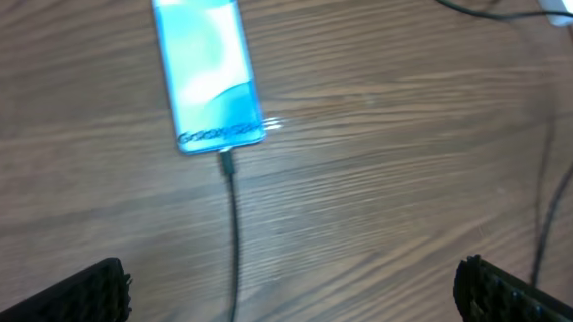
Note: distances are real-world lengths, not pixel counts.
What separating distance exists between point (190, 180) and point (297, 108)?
11.9 cm

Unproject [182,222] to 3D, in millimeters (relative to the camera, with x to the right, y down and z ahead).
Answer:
(-85, 50, 266)

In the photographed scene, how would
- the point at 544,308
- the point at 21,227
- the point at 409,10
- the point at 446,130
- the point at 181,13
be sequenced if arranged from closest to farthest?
the point at 544,308 < the point at 21,227 < the point at 181,13 < the point at 446,130 < the point at 409,10

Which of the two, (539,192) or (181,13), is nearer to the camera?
(181,13)

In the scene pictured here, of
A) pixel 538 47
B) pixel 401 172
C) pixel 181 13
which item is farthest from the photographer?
pixel 538 47

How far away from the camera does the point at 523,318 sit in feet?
0.21

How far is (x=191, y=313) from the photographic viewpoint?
0.25m

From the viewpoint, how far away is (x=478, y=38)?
0.39 m

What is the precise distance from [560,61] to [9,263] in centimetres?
61.7

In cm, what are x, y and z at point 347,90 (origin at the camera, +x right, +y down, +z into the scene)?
(6.2, -7.2, 33.2)

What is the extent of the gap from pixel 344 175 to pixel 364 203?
32mm

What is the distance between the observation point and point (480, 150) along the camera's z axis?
355 mm

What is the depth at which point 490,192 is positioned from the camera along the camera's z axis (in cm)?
34.6

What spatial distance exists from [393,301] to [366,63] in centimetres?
23.5

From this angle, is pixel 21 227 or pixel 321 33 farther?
pixel 321 33

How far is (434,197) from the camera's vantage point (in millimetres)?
328

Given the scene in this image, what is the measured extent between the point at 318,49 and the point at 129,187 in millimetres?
221

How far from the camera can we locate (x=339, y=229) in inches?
11.68

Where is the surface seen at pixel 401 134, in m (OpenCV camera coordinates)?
(0.118, -0.027, 0.335)

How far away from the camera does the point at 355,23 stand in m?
0.35

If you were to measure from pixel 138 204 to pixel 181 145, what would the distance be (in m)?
0.06

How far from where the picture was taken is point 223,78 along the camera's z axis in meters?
0.29

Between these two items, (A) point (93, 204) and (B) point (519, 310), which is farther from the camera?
(A) point (93, 204)
